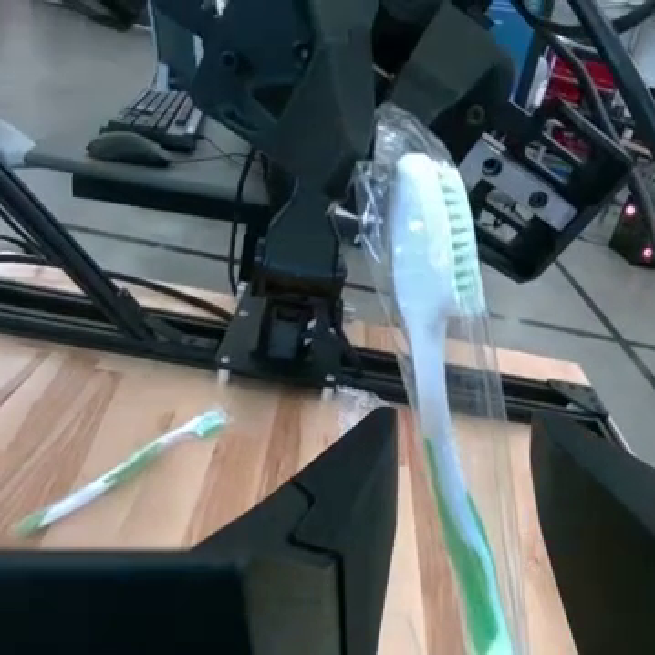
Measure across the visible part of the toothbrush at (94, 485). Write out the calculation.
Physical size ≈ 18.4 cm
Edges: (14, 530), (223, 414)
Size in the image = √((223 − 14)² + (530 − 414)²) = 239 px
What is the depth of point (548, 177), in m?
0.196
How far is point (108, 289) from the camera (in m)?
0.570
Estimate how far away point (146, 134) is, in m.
1.008
